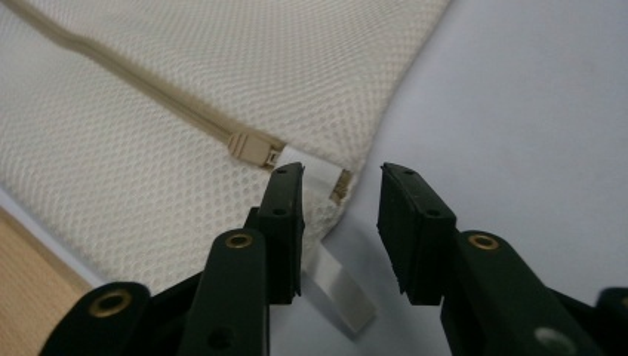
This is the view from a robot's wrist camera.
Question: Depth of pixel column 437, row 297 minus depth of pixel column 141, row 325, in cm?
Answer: 2.3

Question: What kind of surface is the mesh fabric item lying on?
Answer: It is lying on a plain, smooth, pale surface.

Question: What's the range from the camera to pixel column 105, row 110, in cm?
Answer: 16.1

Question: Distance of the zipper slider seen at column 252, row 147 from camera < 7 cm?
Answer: no

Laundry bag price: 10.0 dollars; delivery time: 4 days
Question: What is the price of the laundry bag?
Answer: 10.0 dollars

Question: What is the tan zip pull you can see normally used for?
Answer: Opening and closing the zip

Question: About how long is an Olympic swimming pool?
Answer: 50 metres

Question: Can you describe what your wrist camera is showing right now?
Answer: I see a cream-coloured mesh fabric item with a tan zip running across it, lying on a pale surface. My two black gripper fingers are open near its corner, where a strip of white material covers part of the zip's end. A bit of light wood-coloured surface shows at the lower left.

